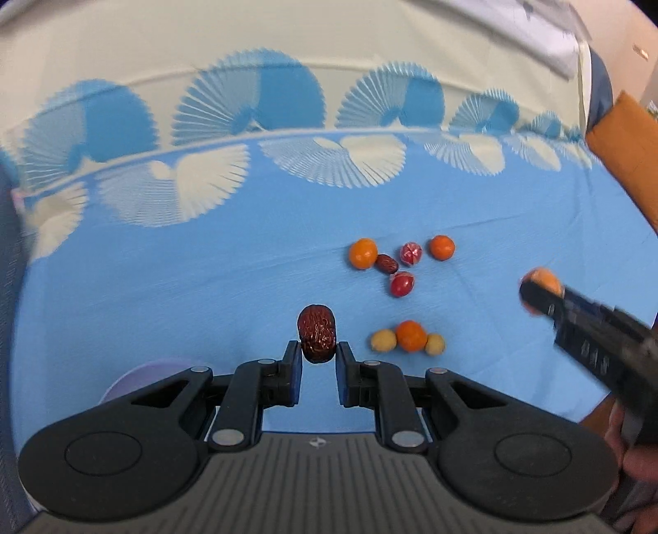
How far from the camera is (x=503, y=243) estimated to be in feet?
1.495

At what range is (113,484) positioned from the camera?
0.037m

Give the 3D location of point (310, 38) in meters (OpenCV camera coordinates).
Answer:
(-0.018, -0.399, 0.404)

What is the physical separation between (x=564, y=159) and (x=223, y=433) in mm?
1096

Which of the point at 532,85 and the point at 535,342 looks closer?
the point at 535,342

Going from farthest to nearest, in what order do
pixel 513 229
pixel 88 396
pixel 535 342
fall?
pixel 513 229, pixel 535 342, pixel 88 396

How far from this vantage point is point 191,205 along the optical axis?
43.0cm

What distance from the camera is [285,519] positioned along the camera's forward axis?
0.125 ft

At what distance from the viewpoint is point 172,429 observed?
0.058 meters

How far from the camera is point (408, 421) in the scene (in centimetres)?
6.6

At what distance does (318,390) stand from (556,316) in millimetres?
239

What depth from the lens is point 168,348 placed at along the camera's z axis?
31.3 cm

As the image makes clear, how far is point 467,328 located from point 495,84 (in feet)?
2.096

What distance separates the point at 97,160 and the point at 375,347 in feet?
1.731

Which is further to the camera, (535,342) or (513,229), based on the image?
(513,229)

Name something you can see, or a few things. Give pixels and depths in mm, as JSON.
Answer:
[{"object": "dried red date", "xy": [316, 333], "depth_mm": 152}, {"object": "smooth orange fruit", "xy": [363, 254], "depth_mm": 383}, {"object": "blue cloth", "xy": [165, 296], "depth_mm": 349}]

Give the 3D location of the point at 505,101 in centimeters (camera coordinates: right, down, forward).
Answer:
(49.3, -46.1, 60.8)

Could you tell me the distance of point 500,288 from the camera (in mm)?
403
